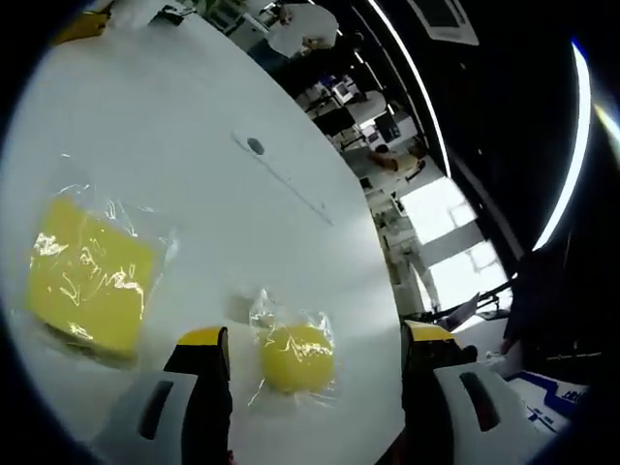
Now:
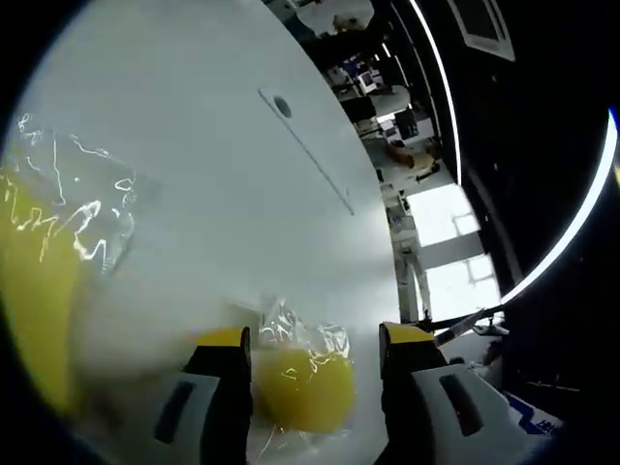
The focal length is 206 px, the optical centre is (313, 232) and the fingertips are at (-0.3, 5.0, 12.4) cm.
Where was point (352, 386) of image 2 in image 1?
[334, 357]
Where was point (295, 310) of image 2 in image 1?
[278, 297]
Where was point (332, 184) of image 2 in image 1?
[310, 203]
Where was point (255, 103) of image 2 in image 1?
[230, 147]
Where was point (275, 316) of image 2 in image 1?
[261, 304]
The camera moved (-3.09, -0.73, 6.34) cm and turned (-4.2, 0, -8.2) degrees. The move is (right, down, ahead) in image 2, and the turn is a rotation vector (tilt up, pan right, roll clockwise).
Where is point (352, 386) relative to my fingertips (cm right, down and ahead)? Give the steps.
Same point in image 1: (334, 357)
Lens distortion: too large to triangulate
Estimated depth ~ 14.3 cm
Right of the camera ~ 3.4 cm
Down from the camera ~ 13.7 cm
Offset = (right, down, depth) - fingertips = (3.4, 13.7, 14.3) - (-0.3, 5.0, 12.4) = (3.7, 8.7, 1.9) cm
Would closing now pinch that exact spot? no
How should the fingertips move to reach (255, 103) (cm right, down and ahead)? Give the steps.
Same point in image 1: (230, 147)
Lens distortion: too large to triangulate
Estimated depth ~ 19.9 cm
Right of the camera ~ -6.9 cm
Down from the camera ~ -15.2 cm
Offset = (right, down, depth) - fingertips = (-6.9, -15.2, 19.9) - (-0.3, 5.0, 12.4) = (-6.6, -20.2, 7.5) cm
Would closing now pinch that exact spot? no
